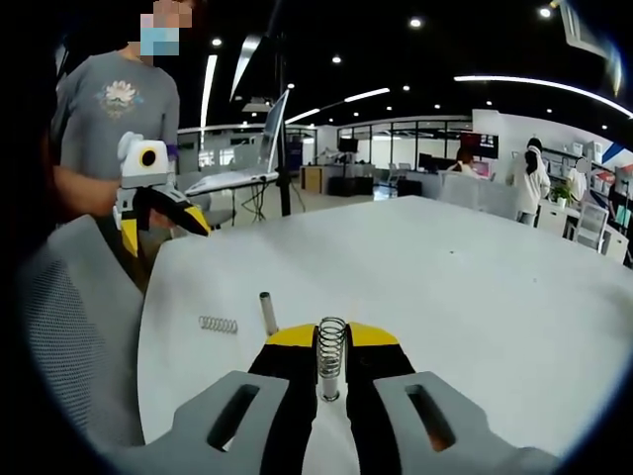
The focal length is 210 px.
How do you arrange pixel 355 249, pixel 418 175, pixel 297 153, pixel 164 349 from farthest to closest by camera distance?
pixel 297 153, pixel 418 175, pixel 355 249, pixel 164 349

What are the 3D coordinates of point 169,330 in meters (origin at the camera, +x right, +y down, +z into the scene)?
(-0.201, 0.126, 0.191)

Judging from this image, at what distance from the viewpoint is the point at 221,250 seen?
43.2 cm

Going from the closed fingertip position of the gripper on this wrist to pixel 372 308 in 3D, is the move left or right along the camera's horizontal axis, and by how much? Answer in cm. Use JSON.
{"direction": "right", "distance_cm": 5.8}

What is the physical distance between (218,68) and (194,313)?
4.041m

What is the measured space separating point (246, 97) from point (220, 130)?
47.30 inches

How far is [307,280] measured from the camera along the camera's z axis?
1.072 feet

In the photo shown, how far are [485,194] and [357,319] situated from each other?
3.146 feet

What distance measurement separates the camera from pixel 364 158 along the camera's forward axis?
528.3 centimetres

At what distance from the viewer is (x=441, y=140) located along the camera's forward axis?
4497 millimetres

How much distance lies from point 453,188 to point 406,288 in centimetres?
88.3

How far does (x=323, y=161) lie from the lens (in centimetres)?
505.0

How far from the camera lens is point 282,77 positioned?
592mm

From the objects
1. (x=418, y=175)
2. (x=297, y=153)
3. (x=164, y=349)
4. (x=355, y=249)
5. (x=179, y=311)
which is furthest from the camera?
(x=297, y=153)

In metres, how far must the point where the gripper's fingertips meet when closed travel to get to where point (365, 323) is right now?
0.125

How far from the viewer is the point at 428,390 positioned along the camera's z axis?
45mm

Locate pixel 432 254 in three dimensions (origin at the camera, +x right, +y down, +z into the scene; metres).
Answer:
(0.229, 0.048, 0.406)

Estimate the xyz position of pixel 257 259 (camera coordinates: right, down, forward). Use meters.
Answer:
(-0.135, 0.054, 0.397)

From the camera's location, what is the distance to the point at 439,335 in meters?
0.197

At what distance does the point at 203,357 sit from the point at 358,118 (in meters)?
5.952

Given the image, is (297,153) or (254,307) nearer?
(254,307)

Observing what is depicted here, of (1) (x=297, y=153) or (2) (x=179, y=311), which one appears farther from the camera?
(1) (x=297, y=153)

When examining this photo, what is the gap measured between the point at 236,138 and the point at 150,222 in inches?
219.20

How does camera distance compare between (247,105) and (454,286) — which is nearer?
(454,286)

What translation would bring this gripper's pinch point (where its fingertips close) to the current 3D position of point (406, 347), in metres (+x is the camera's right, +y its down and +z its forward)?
(0.083, 0.063, 0.064)

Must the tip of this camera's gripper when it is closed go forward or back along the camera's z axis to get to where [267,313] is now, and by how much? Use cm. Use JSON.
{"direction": "forward", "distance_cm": 7.6}

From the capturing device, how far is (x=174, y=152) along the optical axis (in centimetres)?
53.3
